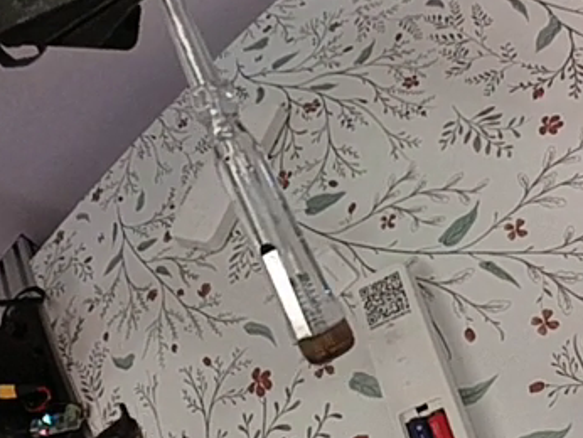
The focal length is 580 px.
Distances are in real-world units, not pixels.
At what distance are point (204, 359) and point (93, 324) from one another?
0.14 metres

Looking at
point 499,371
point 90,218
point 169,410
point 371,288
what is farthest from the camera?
point 90,218

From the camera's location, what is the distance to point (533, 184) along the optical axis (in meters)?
0.33

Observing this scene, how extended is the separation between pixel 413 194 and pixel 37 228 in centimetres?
48.2

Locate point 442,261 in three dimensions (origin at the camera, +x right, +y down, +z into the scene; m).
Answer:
(0.089, 0.026, 0.334)

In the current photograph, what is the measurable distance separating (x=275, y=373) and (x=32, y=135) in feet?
1.38

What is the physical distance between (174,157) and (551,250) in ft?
1.22

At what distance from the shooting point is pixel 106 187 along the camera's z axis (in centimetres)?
59.4

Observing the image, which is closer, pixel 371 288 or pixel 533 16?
pixel 371 288

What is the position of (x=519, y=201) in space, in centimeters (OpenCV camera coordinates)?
(13.6, -0.9, 32.6)

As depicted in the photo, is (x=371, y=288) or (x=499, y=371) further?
(x=371, y=288)

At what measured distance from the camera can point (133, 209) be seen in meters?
0.54

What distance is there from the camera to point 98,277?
1.690 feet

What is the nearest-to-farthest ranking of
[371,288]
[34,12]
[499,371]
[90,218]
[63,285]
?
1. [34,12]
2. [499,371]
3. [371,288]
4. [63,285]
5. [90,218]

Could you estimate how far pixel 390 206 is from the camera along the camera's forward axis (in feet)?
1.24

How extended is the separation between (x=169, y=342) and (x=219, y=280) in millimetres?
61

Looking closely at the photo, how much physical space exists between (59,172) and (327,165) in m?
0.37

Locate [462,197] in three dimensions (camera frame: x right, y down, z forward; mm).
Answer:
(107, -12, 350)

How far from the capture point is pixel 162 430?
1.245 ft

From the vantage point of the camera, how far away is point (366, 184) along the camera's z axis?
400 millimetres

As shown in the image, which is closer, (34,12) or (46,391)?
(34,12)

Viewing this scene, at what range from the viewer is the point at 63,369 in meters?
0.47

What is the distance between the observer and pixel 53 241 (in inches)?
23.57
